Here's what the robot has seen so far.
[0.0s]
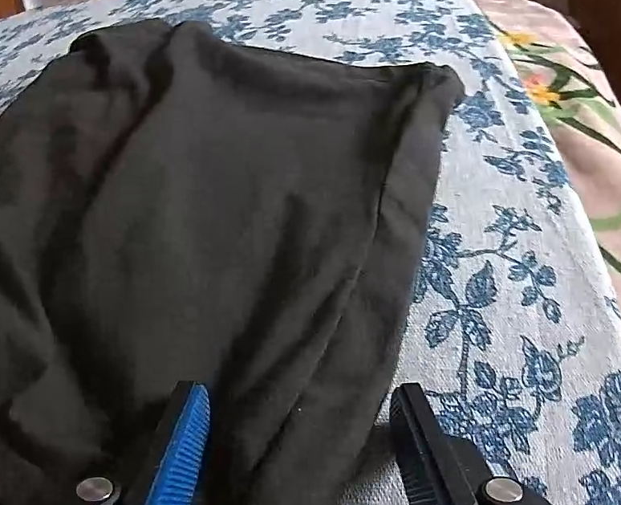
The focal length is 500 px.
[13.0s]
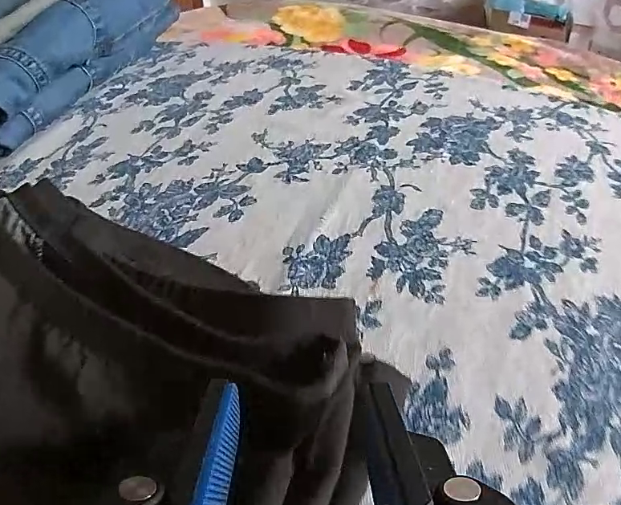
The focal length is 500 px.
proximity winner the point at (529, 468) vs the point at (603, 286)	The point at (529, 468).
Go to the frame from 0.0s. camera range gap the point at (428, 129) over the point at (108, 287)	6.6 centimetres.
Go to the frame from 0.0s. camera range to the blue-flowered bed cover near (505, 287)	16.3 centimetres.
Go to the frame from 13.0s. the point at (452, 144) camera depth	29.4 centimetres.
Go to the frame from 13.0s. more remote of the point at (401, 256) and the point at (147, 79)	The point at (147, 79).
